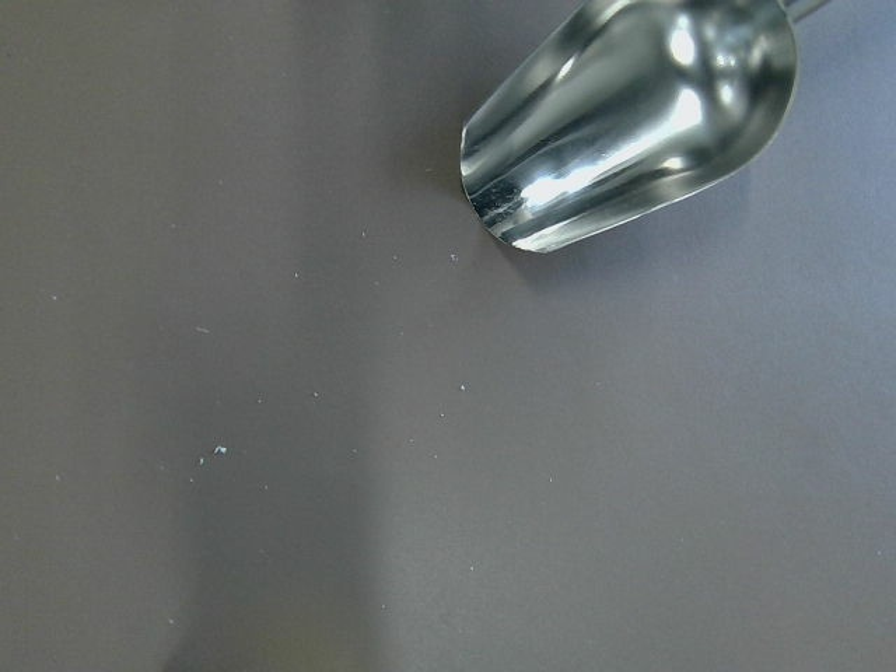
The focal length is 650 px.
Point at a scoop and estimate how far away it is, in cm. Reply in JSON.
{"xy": [630, 126], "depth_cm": 28.4}
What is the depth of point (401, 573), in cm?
31.1
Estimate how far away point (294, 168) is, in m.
0.308
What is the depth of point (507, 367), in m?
0.311
